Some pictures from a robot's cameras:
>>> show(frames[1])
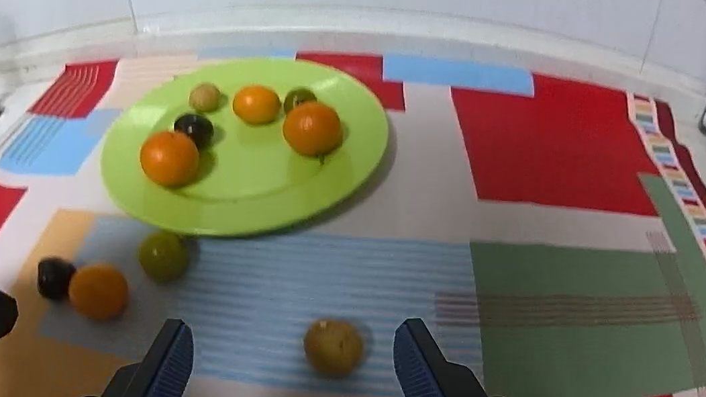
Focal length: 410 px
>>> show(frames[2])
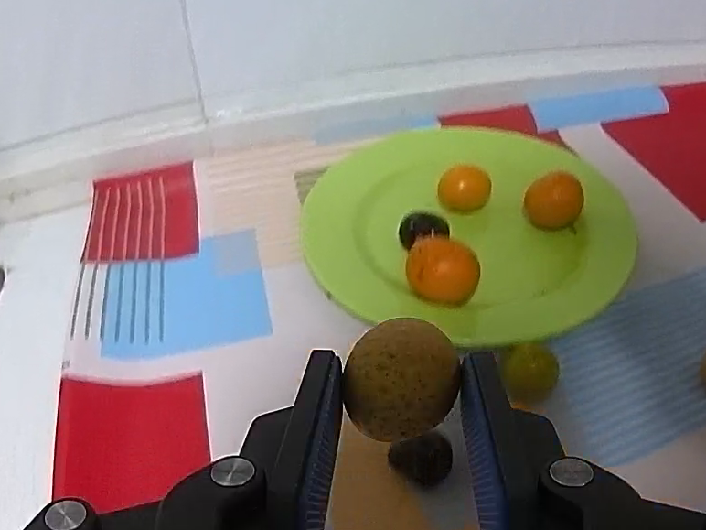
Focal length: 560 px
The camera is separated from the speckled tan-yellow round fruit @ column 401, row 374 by 4.2 inches.
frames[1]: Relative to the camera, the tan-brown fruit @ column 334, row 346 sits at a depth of 6.9 inches.
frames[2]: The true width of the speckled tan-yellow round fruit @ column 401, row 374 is 0.9 inches.
